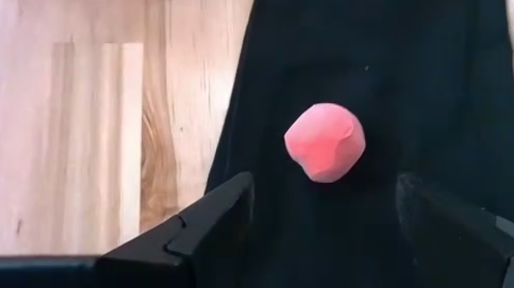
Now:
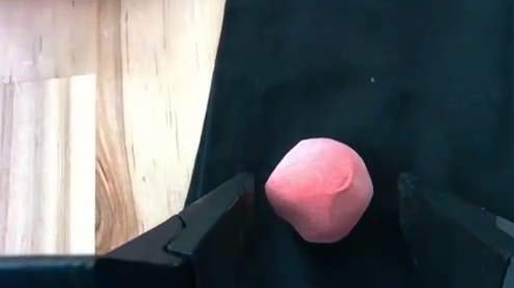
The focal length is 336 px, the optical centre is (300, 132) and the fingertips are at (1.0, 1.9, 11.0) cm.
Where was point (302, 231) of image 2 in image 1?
[310, 171]
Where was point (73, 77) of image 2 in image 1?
[125, 44]
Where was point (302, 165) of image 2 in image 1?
[316, 123]
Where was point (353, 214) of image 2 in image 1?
[351, 156]
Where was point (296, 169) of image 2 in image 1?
[311, 125]
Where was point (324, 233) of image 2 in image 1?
[328, 170]
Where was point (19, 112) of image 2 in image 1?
[78, 67]
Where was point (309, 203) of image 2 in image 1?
[320, 150]
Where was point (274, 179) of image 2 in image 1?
[291, 131]
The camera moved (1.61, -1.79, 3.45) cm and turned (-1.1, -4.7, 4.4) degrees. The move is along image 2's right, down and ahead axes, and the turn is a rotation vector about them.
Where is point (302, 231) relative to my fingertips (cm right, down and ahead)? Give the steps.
Same point in image 1: (310, 171)
Lens distortion: small
With the camera's turn undone = (310, 171) rotated by (1.1, 4.7, -4.4) degrees = (340, 163)
Parallax in y = 163 − 231 = -68 px
Pixels from centre = 163 − 132 = 31 px
Depth = (focal length × move down − pixels from centre × move ahead) ÷ parallax = (336 × (-1.79) − 31 × 3.45) ÷ (-68) = (-601.44 − 106.95) ÷ (-68) = -708.39 ÷ (-68) = 10.4 cm
Right of the camera = (x − centre x) × depth ÷ focal length = (302 − 300) × 10.4 ÷ 336 = 0.1 cm
Down from the camera = (y − centre y) × depth ÷ focal length = (231 − 132) × 10.4 ÷ 336 = 3.1 cm
From the fingertips = (right, down, depth) − fingertips = (0.1, 3.1, 10.4) − (1.0, 1.9, 11.0) = (-0.9, 1.2, -0.6) cm
Between the fingers? yes
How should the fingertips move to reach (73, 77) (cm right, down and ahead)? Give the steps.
Same point in image 1: (125, 44)
Lens distortion: small
With the camera's turn undone = (125, 44) rotated by (1.1, 4.7, -4.4) degrees = (152, 53)
Parallax in x = 152 − 73 = 79 px
Pixels from centre = 152 − 300 = -148 px
Depth = (focal length × move right − pixels from centre × move ahead) ÷ parallax = (336 × 1.61 − (-148) × 3.45) ÷ 79 = (540.96 − (-510.6)) ÷ 79 = 1051.56 ÷ 79 = 13.3 cm
Right of the camera = (x − centre x) × depth ÷ focal length = (73 − 300) × 13.3 ÷ 336 = -9.0 cm
Down from the camera = (y − centre y) × depth ÷ focal length = (77 − 132) × 13.3 ÷ 336 = -2.2 cm
From the fingertips = (right, down, depth) − fingertips = (-9.0, -2.2, 13.3) − (1.0, 1.9, 11.0) = (-10.0, -4.1, 2.3) cm
Between the fingers? no
